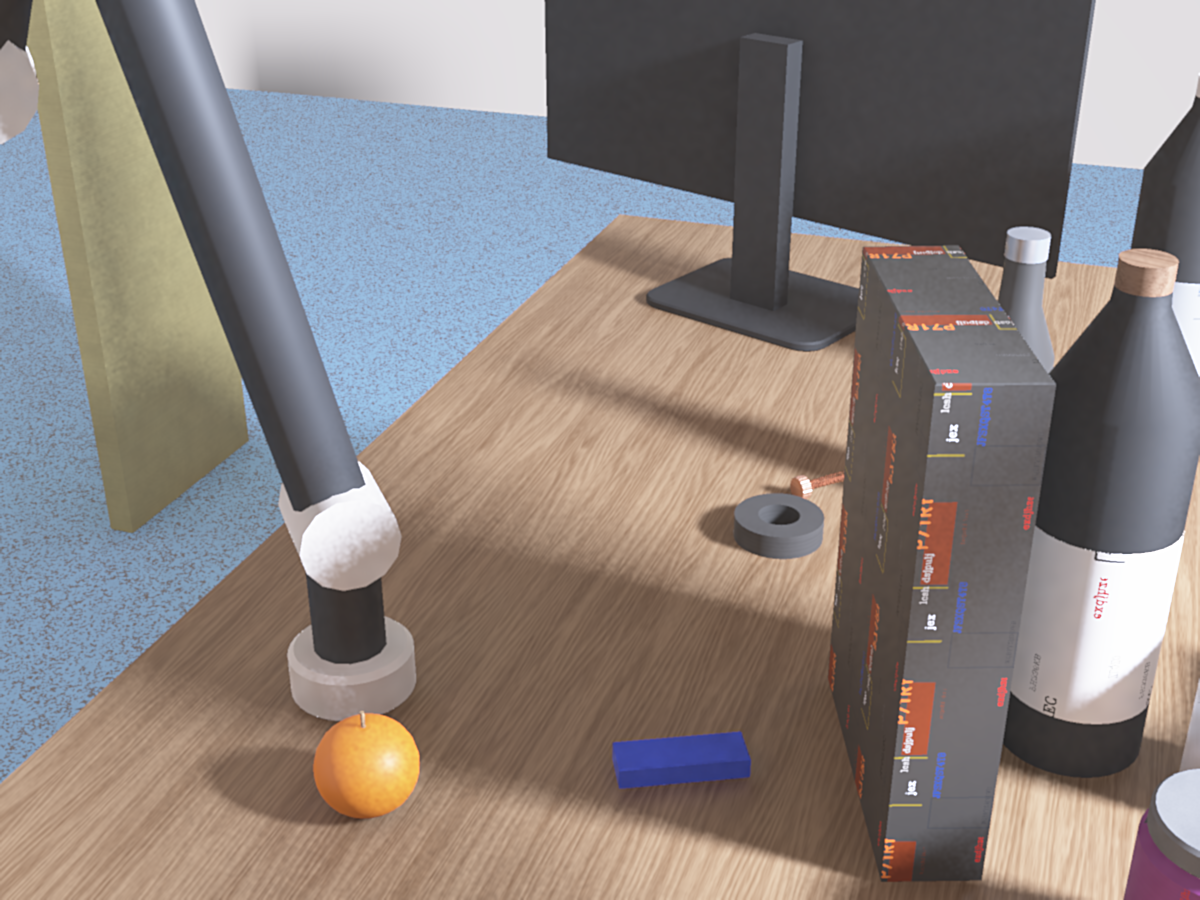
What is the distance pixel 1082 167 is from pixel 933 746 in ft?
15.74

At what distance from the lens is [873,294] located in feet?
2.68

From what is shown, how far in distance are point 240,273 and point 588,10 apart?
886 mm

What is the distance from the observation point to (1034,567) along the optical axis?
0.86 m

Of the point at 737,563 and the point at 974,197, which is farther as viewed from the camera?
the point at 974,197

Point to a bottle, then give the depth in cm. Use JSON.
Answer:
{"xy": [1107, 530], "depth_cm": 81.5}

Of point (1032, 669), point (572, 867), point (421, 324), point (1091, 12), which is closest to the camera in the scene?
point (572, 867)

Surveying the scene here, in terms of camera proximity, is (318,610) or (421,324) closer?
(318,610)

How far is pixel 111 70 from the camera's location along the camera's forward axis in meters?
2.67

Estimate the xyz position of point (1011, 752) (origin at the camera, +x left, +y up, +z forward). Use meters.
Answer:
(-0.252, -0.185, 0.912)

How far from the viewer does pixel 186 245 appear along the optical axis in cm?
296.7

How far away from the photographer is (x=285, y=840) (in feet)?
2.77

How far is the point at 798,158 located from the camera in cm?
147.9

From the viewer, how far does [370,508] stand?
88.2 centimetres

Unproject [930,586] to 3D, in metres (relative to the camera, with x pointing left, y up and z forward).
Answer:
(-0.161, -0.066, 0.726)

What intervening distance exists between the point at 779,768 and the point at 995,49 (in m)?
0.72

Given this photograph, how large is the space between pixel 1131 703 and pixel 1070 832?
0.278 ft

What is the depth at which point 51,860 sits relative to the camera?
0.83 metres
